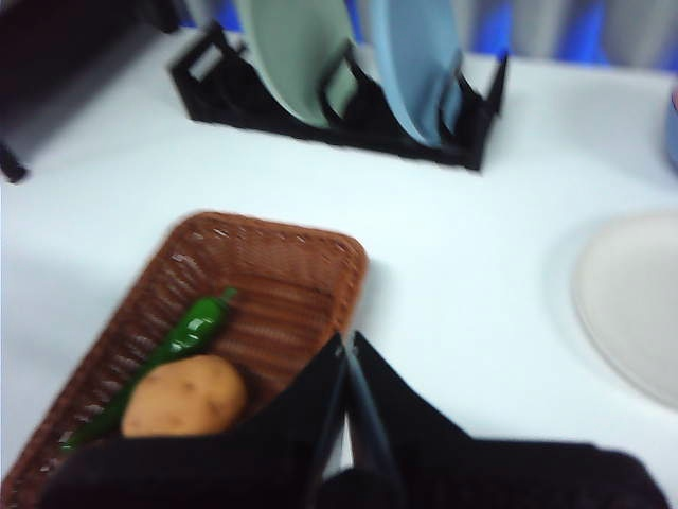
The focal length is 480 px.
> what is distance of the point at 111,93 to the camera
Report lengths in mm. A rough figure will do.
728 millimetres
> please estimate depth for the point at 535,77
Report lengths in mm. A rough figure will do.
639 millimetres
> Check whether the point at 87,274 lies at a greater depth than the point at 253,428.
Yes
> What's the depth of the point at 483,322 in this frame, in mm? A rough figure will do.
427 millimetres
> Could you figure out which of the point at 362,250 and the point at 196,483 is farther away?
The point at 362,250
